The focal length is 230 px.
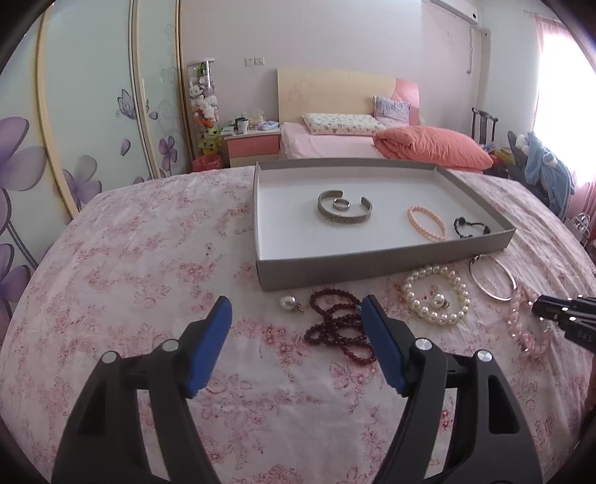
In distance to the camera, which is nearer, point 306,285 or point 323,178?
point 306,285

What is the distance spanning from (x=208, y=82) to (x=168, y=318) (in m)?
2.022

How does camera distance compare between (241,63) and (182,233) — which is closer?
(182,233)

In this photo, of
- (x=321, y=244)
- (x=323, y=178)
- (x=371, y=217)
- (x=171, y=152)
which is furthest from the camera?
(x=171, y=152)

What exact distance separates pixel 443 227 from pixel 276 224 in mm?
207

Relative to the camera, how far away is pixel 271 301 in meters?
0.177

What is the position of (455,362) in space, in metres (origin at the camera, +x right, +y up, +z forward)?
(0.061, -0.046, 0.064)

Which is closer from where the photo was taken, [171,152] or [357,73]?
[171,152]

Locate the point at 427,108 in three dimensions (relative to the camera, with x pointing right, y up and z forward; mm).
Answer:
(1501, 1544, 1984)

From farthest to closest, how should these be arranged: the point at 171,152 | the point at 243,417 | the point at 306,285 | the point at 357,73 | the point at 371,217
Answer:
the point at 357,73
the point at 171,152
the point at 371,217
the point at 306,285
the point at 243,417

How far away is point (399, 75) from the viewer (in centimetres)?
172.7

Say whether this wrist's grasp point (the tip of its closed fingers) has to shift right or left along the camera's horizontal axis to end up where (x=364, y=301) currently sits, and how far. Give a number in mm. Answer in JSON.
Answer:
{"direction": "right", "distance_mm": 35}

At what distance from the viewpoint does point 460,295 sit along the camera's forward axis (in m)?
0.168

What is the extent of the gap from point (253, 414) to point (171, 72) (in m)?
2.168

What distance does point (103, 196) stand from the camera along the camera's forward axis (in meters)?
0.348

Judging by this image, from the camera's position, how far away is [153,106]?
1117mm

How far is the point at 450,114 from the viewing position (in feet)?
6.641

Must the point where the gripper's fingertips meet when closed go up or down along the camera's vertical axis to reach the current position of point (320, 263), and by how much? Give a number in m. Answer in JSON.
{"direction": "up", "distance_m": 0.019}

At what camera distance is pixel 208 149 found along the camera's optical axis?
6.001 feet

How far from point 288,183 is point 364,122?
1763 millimetres

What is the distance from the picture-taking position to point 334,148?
54.87 inches

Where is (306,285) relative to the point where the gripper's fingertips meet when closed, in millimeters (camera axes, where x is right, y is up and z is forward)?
(8, 0, 54)

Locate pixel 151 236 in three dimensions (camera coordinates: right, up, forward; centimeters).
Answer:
(-17.9, 0.8, 24.0)

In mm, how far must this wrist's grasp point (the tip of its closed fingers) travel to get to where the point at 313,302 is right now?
45

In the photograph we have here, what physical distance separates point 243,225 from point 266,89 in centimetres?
205.5

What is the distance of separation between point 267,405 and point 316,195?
25.2 cm

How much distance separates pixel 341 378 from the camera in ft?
0.421
